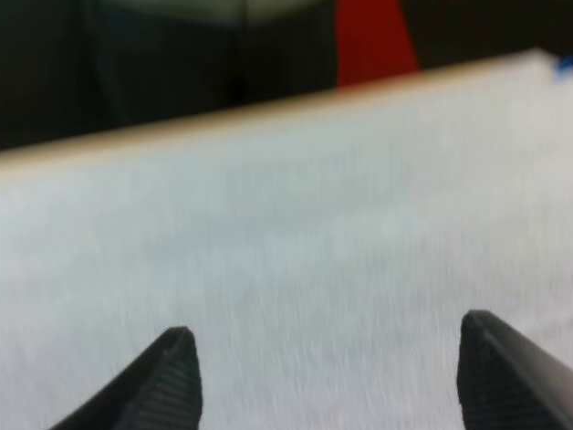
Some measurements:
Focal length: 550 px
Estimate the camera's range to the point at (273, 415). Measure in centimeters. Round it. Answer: Roughly 31 centimeters.
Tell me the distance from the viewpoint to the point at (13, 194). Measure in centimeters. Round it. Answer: Roughly 49 centimeters.
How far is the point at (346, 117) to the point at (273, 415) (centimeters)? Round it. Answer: Roughly 33 centimeters.
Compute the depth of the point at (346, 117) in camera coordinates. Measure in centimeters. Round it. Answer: Roughly 56 centimeters.
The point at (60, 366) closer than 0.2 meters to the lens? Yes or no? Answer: No.
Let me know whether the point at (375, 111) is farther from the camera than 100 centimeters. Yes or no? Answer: No.
